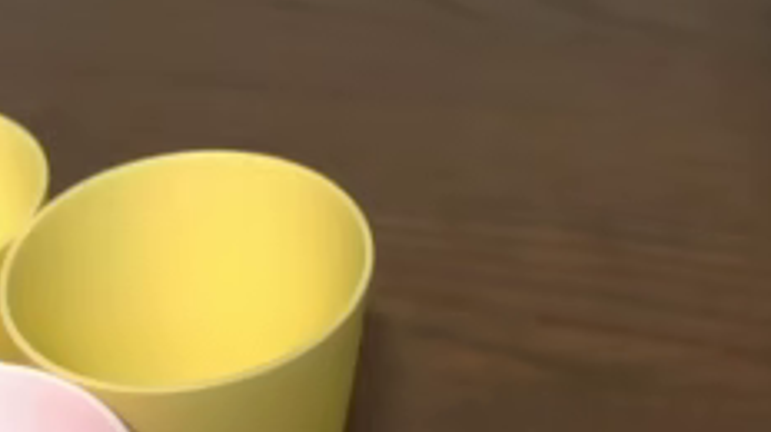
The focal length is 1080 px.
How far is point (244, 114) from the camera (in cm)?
42.4
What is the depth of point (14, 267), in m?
0.228
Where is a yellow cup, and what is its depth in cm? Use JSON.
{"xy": [191, 267], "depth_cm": 27.4}
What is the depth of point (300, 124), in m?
0.422
